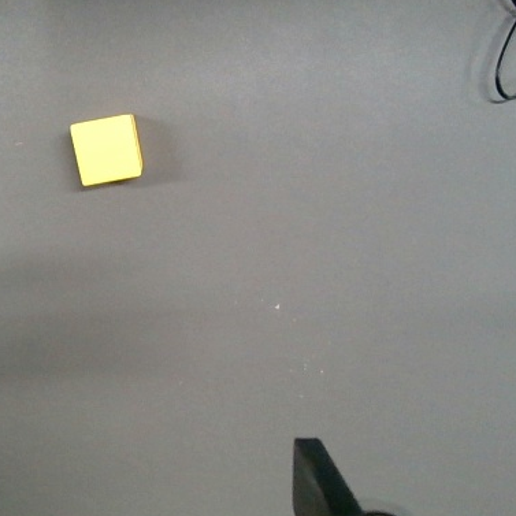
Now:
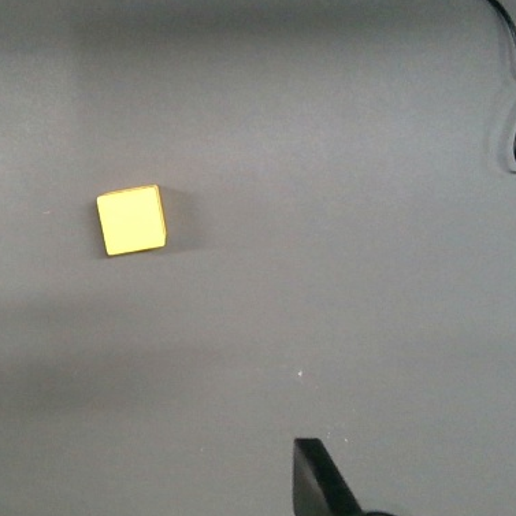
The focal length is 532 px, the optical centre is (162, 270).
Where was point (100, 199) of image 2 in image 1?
[74, 128]
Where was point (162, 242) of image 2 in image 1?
[138, 173]
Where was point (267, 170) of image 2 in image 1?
[245, 99]
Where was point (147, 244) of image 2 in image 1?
[122, 174]
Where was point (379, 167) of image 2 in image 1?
[360, 96]
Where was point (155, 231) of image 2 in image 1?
[131, 162]
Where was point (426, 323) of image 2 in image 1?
[402, 256]
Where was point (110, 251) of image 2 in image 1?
[85, 182]
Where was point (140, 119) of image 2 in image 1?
[114, 44]
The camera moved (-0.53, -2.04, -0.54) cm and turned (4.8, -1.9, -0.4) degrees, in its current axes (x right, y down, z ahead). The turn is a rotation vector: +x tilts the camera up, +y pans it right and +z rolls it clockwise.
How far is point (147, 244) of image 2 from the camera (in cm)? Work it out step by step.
Match in image 1: (122, 174)
Lens distortion: small
With the camera's turn undone = (122, 174) rotated by (-4.8, 1.9, 0.4) degrees = (141, 219)
Disparity in y = 219 - 244 = -25 px
Pixels from centre = 219 - 270 = -51 px
Depth = (focal length · move down - pixels from centre · move ahead) / disparity = (532 · (-2.04) - (-51) · (-0.54)) / (-25) = (-1085.28 - 27.54) / (-25) = -1112.82 / (-25) = 44.5 cm
